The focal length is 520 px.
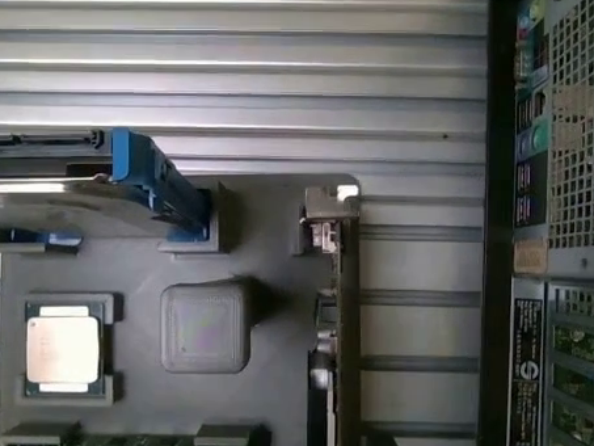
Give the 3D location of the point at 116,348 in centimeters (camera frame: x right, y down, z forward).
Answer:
(-10.7, 7.4, 29.8)

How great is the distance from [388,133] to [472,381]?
0.518 feet

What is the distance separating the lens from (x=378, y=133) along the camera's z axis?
1.056ft

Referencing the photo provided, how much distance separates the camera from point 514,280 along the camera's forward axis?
0.295 metres

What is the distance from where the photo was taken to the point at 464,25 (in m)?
0.327

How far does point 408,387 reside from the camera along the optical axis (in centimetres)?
30.6

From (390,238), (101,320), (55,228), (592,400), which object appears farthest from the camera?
(390,238)

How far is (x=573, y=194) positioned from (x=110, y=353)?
0.259 meters

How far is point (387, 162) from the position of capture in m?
0.320

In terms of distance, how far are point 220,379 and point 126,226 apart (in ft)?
0.357

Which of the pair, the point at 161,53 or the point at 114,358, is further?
the point at 161,53

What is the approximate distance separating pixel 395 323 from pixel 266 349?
7.9cm

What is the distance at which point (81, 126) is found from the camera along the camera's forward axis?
322 millimetres

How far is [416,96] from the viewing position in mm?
324

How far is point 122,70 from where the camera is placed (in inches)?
12.79

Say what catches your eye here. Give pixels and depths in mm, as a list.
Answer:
- CPU chip (64, 348): 283 mm
- grey tray (253, 244): 308 mm
- hard drive (33, 172): 159 mm
- gpu (331, 361): 234 mm

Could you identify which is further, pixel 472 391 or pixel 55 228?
pixel 472 391

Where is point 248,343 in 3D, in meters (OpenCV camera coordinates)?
(-0.016, 0.040, 0.168)
